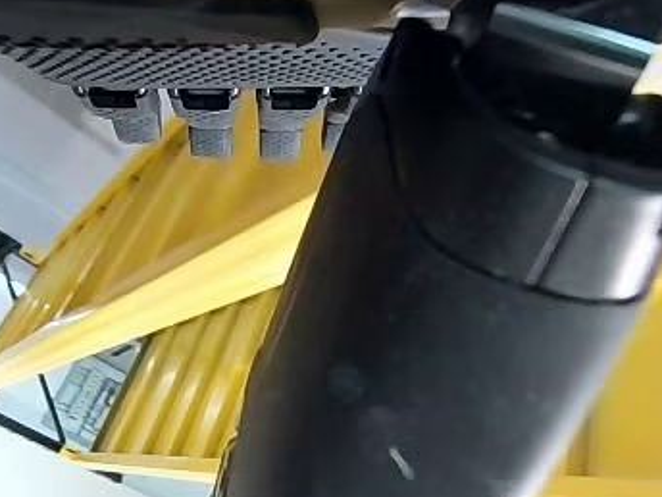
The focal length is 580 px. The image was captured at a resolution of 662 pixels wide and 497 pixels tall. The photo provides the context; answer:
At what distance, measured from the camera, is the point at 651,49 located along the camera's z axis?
55 millimetres

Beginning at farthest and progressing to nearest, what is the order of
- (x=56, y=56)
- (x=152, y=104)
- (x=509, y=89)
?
(x=152, y=104) > (x=56, y=56) > (x=509, y=89)

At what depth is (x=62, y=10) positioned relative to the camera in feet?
0.186

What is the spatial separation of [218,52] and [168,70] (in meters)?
0.011

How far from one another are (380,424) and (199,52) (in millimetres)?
54

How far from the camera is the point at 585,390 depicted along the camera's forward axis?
2.69 inches

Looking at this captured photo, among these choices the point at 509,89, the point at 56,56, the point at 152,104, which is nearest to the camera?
the point at 509,89

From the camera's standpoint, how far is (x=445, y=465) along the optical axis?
0.238ft

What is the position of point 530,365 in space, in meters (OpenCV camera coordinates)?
(0.021, 0.012, 0.066)

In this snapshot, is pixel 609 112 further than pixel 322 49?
No

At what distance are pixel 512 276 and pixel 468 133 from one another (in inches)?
0.59

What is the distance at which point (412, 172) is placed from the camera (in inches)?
2.34

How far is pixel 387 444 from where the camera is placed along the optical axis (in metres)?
0.072

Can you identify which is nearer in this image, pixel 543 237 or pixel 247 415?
pixel 543 237

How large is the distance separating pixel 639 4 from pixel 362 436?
0.054 m

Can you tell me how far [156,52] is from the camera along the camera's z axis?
7.8 centimetres

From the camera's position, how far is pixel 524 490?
0.075 meters

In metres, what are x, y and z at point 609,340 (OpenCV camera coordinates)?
(0.028, 0.009, 0.065)

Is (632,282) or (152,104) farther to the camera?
(152,104)

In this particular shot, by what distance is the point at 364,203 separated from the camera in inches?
2.54

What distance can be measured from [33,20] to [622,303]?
6.8 centimetres

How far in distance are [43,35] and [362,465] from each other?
0.064 m

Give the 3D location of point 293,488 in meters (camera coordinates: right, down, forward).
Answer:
(-0.005, 0.032, 0.080)
